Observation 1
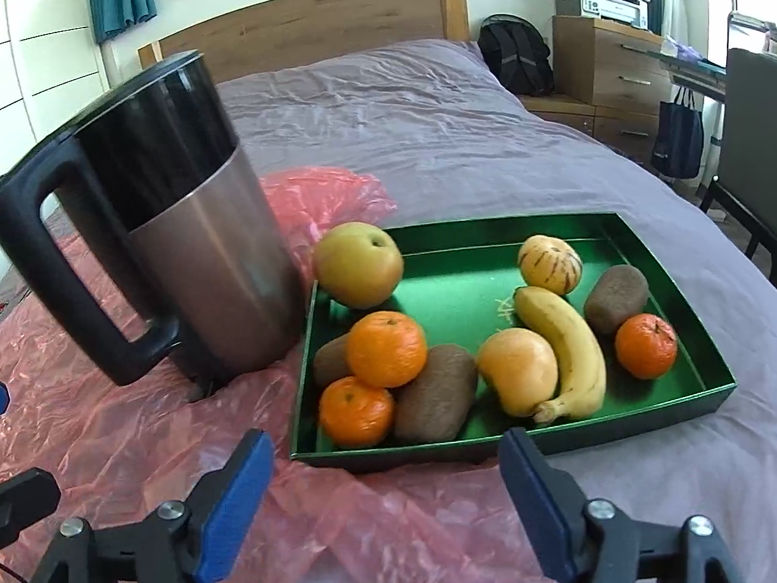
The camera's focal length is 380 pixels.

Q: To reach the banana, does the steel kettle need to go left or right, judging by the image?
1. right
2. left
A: 1
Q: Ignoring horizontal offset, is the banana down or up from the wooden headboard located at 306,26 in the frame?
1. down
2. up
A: 1
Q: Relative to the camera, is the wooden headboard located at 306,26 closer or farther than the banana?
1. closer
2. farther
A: 2
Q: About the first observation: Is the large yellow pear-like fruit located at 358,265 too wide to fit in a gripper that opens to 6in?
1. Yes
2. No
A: 2
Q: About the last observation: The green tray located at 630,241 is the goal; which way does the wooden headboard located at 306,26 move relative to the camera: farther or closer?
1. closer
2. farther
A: 1
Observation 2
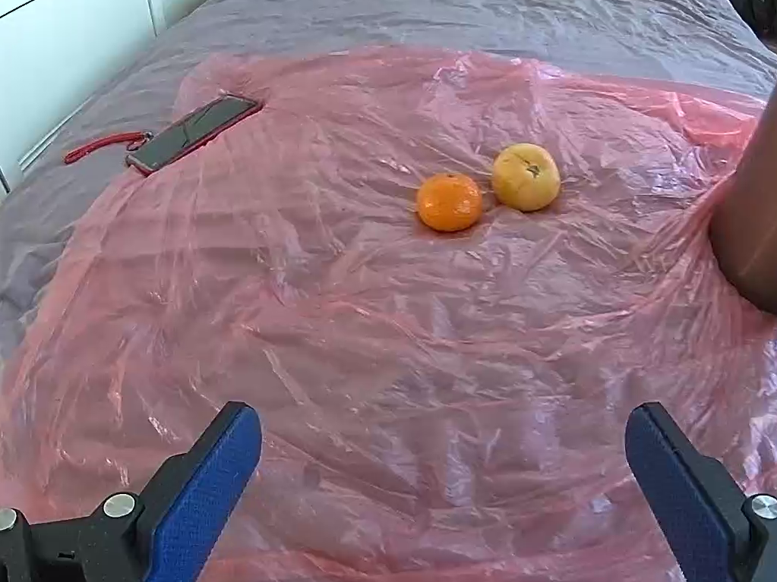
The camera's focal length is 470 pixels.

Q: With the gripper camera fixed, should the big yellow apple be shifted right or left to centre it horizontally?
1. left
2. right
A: 1
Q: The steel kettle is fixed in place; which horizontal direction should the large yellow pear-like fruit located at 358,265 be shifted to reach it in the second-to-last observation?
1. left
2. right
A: 1
